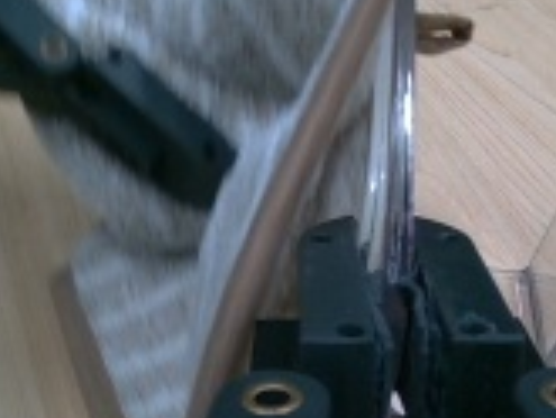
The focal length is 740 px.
Need the farther of the surface at 264,116 and the surface at 429,291 from the camera. Reply in plain English.
Of the surface at 264,116 and the surface at 429,291, the one sitting further away is the surface at 264,116.
What's the camera depth reading for the surface at 1,301? Reply in plain English.
The camera sees the surface at 1,301 at a depth of 25.4 cm.
From the camera, how far is the surface at 459,126? Reply in plain English.
The camera sees the surface at 459,126 at a depth of 34.7 cm.
Need depth of the surface at 180,190 from the camera. Reply in plain English.
The depth of the surface at 180,190 is 15.6 cm.
Does the surface at 21,146 appear closer to the camera than the surface at 75,325 in this picture? Yes or no?
no
